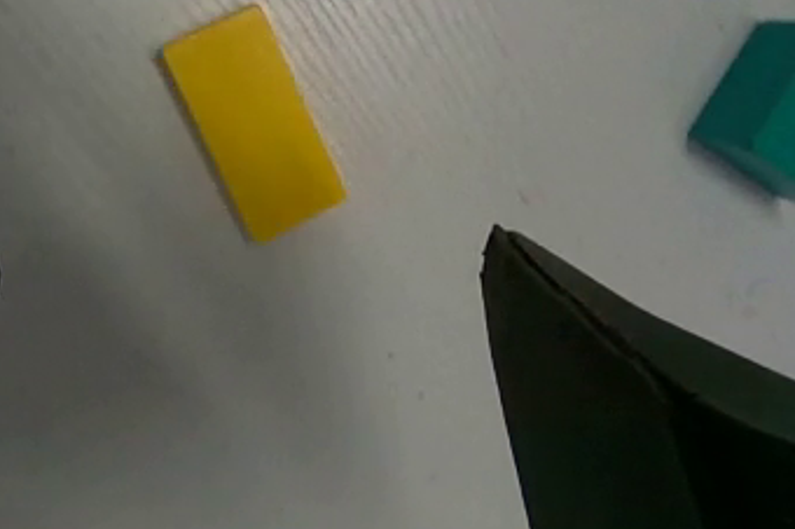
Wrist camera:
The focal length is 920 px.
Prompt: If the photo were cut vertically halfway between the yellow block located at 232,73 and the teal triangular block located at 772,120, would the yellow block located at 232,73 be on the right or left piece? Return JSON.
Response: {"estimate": "left"}

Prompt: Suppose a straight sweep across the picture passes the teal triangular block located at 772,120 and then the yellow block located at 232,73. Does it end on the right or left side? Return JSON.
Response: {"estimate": "left"}

